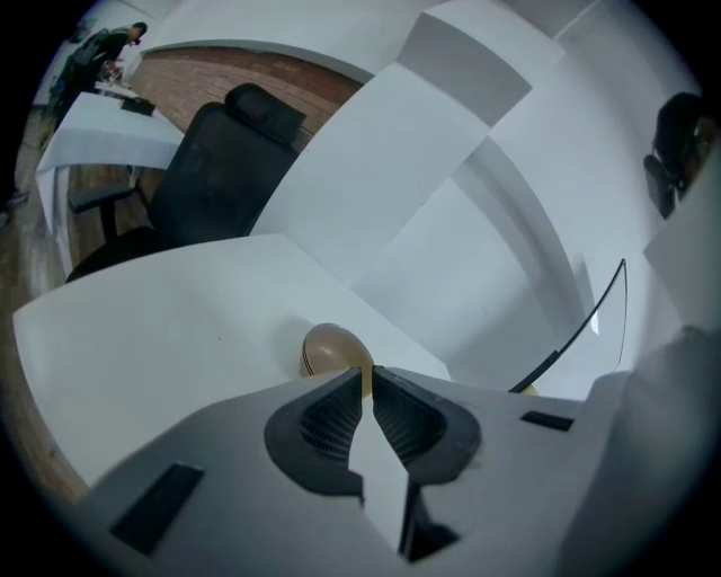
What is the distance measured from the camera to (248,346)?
0.19m

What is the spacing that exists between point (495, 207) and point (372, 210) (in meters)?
0.55

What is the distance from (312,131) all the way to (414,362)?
0.96 metres

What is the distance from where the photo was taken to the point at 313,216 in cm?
50.0

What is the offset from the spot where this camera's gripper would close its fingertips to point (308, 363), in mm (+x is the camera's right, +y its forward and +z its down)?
(-72, 71, 37)

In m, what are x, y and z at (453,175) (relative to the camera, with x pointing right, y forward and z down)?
(0.360, 0.568, -0.442)

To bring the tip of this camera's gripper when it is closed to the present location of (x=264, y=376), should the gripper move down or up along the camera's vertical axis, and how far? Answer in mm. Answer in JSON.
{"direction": "down", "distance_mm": 58}

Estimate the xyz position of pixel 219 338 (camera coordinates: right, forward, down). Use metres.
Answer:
(-0.174, 0.165, 0.064)

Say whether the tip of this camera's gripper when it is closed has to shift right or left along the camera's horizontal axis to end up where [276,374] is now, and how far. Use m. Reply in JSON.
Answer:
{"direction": "left", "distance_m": 0.119}

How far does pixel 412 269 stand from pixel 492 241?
1.259ft

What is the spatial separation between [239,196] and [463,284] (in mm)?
988

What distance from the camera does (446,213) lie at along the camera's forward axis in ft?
2.03

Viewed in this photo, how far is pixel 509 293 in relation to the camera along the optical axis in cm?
68.8

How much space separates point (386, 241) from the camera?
503 mm

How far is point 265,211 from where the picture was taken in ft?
1.67

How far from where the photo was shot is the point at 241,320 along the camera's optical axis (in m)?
0.21

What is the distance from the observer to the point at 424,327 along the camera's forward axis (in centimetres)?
78.3

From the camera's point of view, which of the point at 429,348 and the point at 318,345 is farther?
the point at 429,348

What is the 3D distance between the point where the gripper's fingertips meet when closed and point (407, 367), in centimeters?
37.9

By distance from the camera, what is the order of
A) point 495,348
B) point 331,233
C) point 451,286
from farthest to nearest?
point 495,348 → point 451,286 → point 331,233

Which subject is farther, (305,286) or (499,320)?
(499,320)

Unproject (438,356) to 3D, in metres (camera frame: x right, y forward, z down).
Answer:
(0.404, 0.835, 0.384)

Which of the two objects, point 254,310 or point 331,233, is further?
point 331,233

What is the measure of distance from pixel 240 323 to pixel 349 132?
57.4cm

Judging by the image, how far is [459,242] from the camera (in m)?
0.65

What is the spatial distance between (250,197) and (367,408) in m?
0.74

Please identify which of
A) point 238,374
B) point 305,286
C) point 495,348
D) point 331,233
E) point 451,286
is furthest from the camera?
point 495,348
